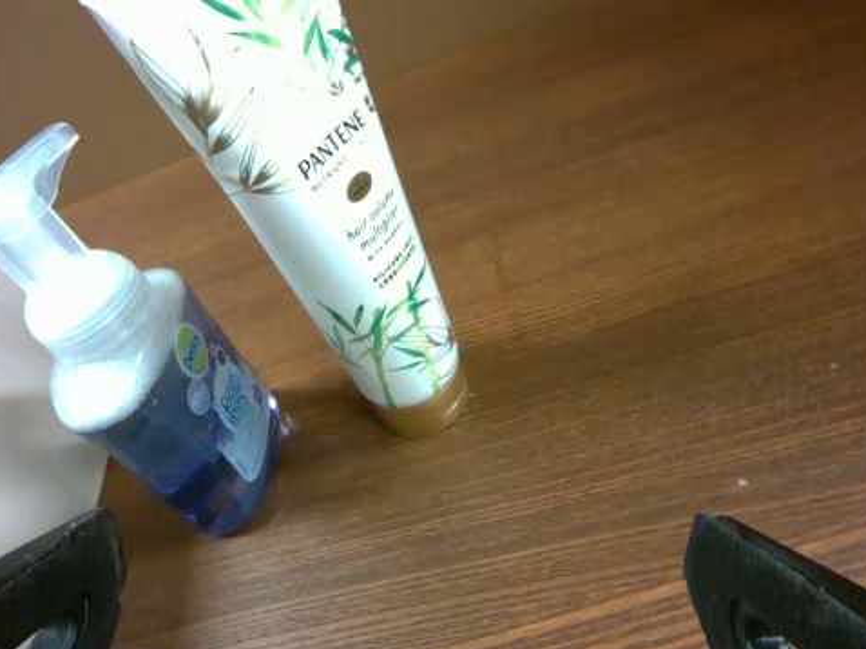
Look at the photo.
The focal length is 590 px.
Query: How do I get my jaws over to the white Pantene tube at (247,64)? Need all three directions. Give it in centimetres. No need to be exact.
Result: Left by 5 cm, up by 7 cm and forward by 9 cm
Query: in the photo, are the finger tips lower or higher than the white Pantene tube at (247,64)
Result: Lower
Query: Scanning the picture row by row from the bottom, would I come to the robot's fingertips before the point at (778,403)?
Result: Yes
